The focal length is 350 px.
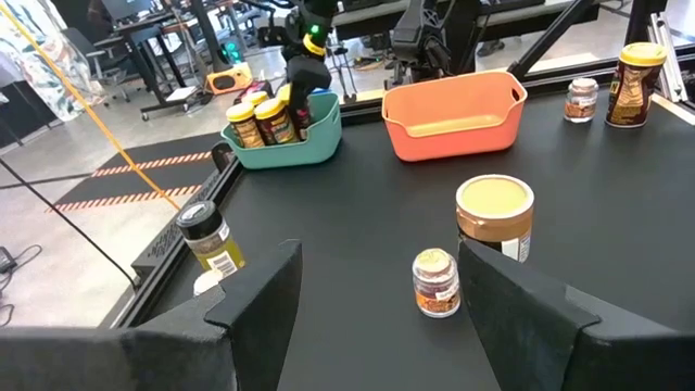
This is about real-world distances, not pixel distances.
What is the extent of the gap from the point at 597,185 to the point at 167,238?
105.0 cm

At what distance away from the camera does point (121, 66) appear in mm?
4497

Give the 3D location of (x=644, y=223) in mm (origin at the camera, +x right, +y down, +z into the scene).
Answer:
(312, 26, 369)

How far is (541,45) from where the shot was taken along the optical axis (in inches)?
24.23

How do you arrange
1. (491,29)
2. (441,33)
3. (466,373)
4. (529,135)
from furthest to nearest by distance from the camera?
(491,29)
(441,33)
(529,135)
(466,373)

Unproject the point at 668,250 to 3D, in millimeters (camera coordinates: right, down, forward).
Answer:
(308, 50, 337)

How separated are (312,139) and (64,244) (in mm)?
2497

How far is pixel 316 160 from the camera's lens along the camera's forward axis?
2.034 feet

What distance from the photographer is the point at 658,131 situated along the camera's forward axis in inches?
19.27

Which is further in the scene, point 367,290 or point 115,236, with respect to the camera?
point 115,236

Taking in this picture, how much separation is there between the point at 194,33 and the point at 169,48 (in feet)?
1.377

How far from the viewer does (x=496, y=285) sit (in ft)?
0.267

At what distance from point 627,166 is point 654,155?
4.3 centimetres

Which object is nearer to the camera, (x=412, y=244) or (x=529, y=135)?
(x=412, y=244)

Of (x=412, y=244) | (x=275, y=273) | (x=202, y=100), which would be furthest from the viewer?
(x=202, y=100)

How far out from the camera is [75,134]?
4.246m

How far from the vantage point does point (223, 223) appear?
0.389 m

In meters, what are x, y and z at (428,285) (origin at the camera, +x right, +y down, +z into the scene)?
(0.069, 0.076, 0.310)

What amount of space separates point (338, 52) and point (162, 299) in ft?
3.034

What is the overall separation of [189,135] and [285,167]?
3.115 meters

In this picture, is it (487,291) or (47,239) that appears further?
(47,239)

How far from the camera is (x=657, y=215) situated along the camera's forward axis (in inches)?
14.70

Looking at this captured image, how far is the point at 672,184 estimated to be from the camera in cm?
40.5
